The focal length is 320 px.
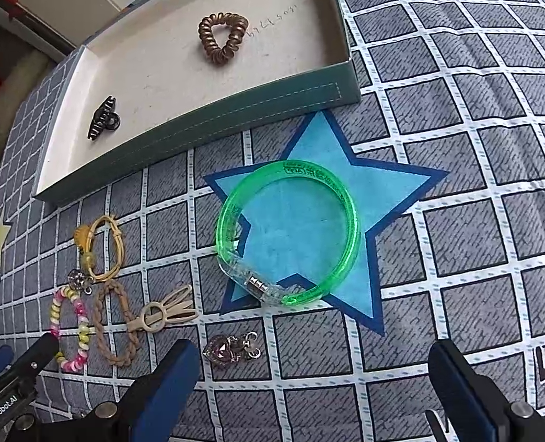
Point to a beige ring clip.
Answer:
(164,313)

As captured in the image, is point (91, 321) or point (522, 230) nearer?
point (522, 230)

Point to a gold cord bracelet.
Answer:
[101,248]

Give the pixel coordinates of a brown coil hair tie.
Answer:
(221, 37)

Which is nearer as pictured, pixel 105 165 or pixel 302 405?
pixel 302 405

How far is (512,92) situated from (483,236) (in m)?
0.095

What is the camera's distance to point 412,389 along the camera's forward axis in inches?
4.94

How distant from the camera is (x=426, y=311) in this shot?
13.4cm

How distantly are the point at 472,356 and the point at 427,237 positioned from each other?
63mm

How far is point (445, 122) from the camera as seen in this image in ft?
0.504

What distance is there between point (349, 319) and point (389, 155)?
8.8cm

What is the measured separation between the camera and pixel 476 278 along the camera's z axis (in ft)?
0.420

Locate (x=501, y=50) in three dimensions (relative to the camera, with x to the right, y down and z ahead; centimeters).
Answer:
(14.3, -12.0, 15.0)

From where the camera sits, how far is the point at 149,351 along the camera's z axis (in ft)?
0.619

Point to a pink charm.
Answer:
(231, 348)

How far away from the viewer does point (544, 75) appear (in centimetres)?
13.5

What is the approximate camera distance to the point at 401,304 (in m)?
0.139

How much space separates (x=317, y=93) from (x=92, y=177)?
182 millimetres

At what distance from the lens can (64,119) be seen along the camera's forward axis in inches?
11.24

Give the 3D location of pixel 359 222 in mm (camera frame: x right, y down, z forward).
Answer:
(44, 0, 158)

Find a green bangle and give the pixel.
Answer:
[289, 235]

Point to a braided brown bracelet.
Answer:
(114, 326)

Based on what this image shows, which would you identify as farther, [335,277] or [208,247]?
[208,247]
